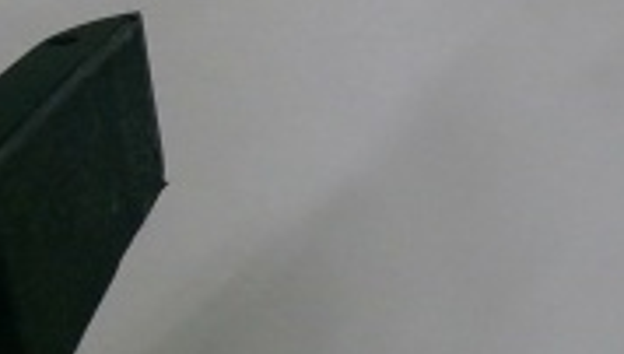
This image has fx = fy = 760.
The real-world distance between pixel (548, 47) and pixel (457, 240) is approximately 62 millimeters.
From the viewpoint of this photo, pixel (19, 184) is 77 millimeters away.
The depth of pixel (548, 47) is 190 millimeters.
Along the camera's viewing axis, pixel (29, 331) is 80 millimeters out.
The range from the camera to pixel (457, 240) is 163 millimeters.
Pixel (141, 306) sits 149 millimeters from the camera.
